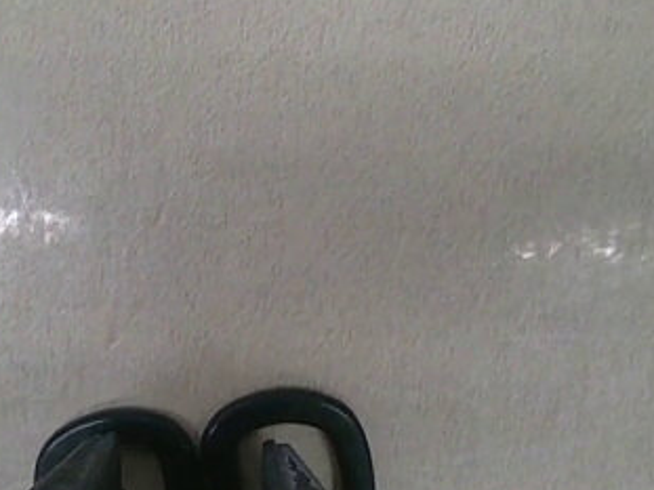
> Does the surface at [577, 165] fall at a range of less than 20 centimeters from the camera? Return a boolean.
True
> Camera distance of the surface at [642, 409]? Answer in centimeters.
15.4 centimeters.
> Next, the distance between the surface at [577, 165] and the surface at [162, 377]. Answer in centimeters.
8.4 centimeters.
> Estimate how far from the lens the surface at [644, 120] is. Answer in centimeters.
15.4 centimeters.
> depth from camera for the surface at [558, 127]
Answer in centimeters.
15.3 centimeters.
> From the camera, how far is the surface at [162, 377]? Answer in centimeters.
14.7 centimeters.
